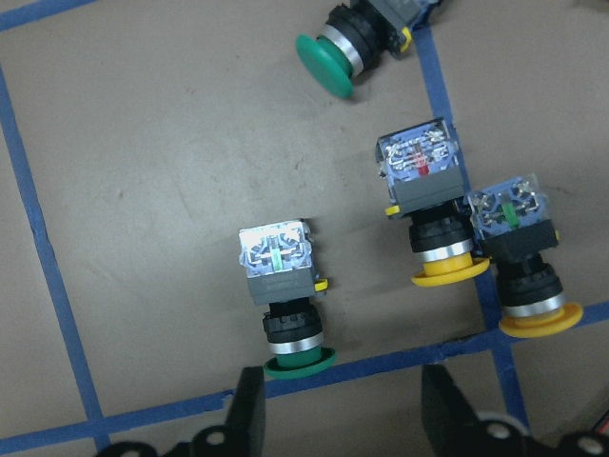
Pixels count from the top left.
Could you estimate how far the surface at (413,268) is from the camera? No need to be exact. Don't use digits. Two hundred forty-five millimetres.
Give me the range from the camera to the surface at (590,367). No need to be exact. Don't use digits. Two hundred forty-two millimetres.
What distance separates the surface at (265,99) from the camera? No need to be exact. Don't use digits. Two hundred forty-four millimetres.
Distance of the surface at (406,64) from the lens? No need to be exact. Don't use digits. Two hundred thirty-eight millimetres.
